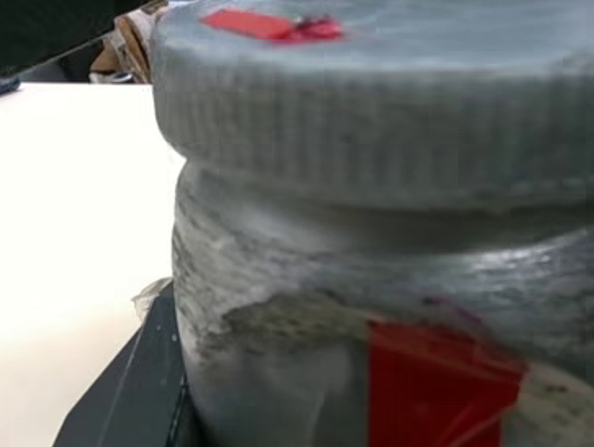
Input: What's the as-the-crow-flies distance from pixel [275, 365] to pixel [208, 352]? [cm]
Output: About 0.7 centimeters apart.
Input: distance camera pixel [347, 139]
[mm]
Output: Approximately 51 millimeters.
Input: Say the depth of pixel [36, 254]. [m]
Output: Estimated at 0.445 meters.
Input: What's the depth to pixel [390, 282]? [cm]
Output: It's about 5.4 centimeters away.
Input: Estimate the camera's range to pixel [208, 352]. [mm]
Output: Somewhere near 61 millimeters.
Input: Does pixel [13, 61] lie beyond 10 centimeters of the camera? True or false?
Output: false
